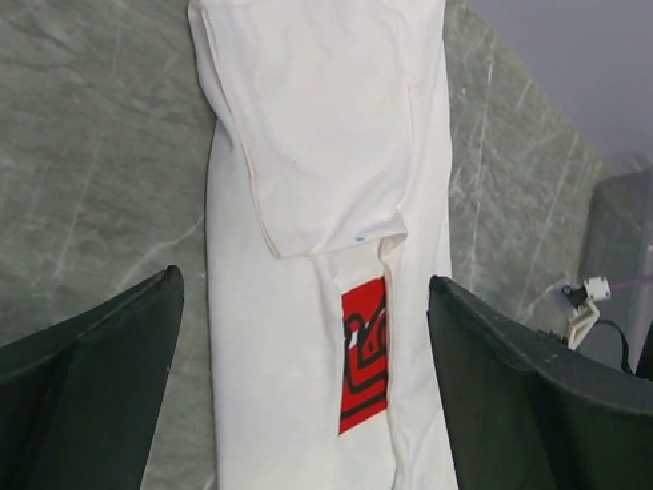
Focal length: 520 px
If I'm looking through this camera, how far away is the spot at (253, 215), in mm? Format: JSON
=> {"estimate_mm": 377}
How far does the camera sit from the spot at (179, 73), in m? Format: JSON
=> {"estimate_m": 0.333}
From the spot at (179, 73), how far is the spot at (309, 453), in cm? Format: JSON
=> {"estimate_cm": 30.3}
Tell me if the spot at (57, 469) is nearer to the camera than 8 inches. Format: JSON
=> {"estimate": true}
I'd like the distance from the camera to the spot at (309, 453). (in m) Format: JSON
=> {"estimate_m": 0.422}
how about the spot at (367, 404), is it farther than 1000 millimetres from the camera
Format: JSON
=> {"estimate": false}
